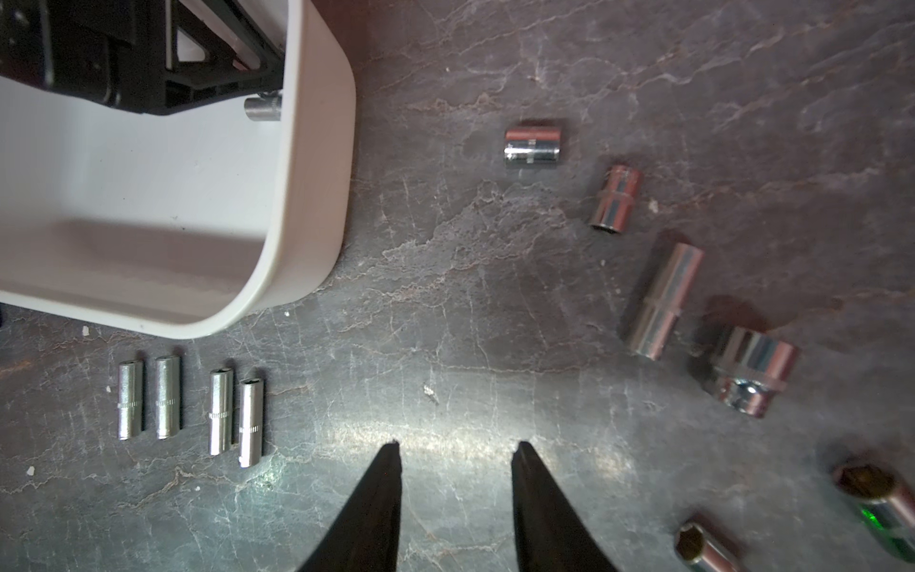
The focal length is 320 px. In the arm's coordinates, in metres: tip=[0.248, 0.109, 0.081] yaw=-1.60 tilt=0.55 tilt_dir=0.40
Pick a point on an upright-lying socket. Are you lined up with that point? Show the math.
Upright-lying socket: pixel (128, 368)
Spot straight below the gripper: (487, 391)
Offset right in the picture ≈ -0.233 m
Offset up in the picture ≈ -0.002 m
Picture right, in the arm's axes = (cos(yaw), sin(yaw)) = (cos(-1.60), sin(-1.60)) = (-0.029, -1.000)
Picture up, in the arm's axes = (-sin(yaw), cos(yaw)) = (1.000, -0.029)
Move = offset right * picture right + offset up * picture up = -0.233 * (-0.029, -1.000) + (-0.002) * (1.000, -0.029) = (0.005, 0.233) m
Target = tip + move = (0.248, 0.109) + (0.005, 0.233) = (0.253, 0.342) m
Distance to move = sqrt(0.005^2 + 0.233^2) = 0.233 m
Lined up (within 0.02 m)? 0.233 >= 0.02, so no
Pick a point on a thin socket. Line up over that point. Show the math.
Thin socket: pixel (662, 304)
Spot straight below the gripper: (487, 391)
Offset right in the picture ≈ 0.077 m
Offset up in the picture ≈ 0.043 m
Picture right, in the arm's axes = (cos(yaw), sin(yaw)) = (cos(-1.60), sin(-1.60)) = (-0.029, -1.000)
Picture up, in the arm's axes = (-sin(yaw), cos(yaw)) = (1.000, -0.029)
Move = offset right * picture right + offset up * picture up = 0.077 * (-0.029, -1.000) + 0.043 * (1.000, -0.029) = (0.041, -0.078) m
Target = tip + move = (0.248, 0.109) + (0.041, -0.078) = (0.289, 0.031) m
Distance to move = sqrt(0.041^2 + (-0.078)^2) = 0.088 m
Lined up before the move (within 0.02 m)? 0.088 >= 0.02, so no
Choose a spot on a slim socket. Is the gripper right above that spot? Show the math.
Slim socket: pixel (220, 376)
Spot straight below the gripper: (487, 391)
Offset right in the picture ≈ -0.160 m
Offset up in the picture ≈ -0.002 m
Picture right, in the arm's axes = (cos(yaw), sin(yaw)) = (cos(-1.60), sin(-1.60)) = (-0.029, -1.000)
Picture up, in the arm's axes = (-sin(yaw), cos(yaw)) = (1.000, -0.029)
Move = offset right * picture right + offset up * picture up = -0.160 * (-0.029, -1.000) + (-0.002) * (1.000, -0.029) = (0.003, 0.160) m
Target = tip + move = (0.248, 0.109) + (0.003, 0.160) = (0.251, 0.269) m
Distance to move = sqrt(0.003^2 + 0.160^2) = 0.160 m
Lined up (within 0.02 m)? 0.160 >= 0.02, so no
